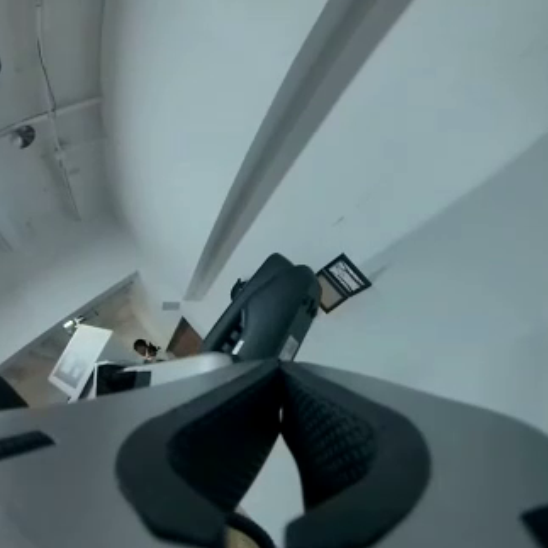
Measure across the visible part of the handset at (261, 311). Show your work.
Actual size ≈ 6.5 cm
Opposite edges: (233, 296), (304, 335)
Apparent size = √((304 - 233)² + (335 - 296)²) = 81 px
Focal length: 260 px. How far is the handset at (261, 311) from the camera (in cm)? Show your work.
Depth = focal length × actual size / apparent size = 260 × 6.5 / 81 = 20.9 cm
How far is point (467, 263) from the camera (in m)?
0.463
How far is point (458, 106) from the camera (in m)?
0.620
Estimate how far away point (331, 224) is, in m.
1.127
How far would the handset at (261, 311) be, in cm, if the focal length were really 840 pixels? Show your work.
Depth = focal length × actual size / apparent size = 840 × 6.5 / 81 = 67.4 cm
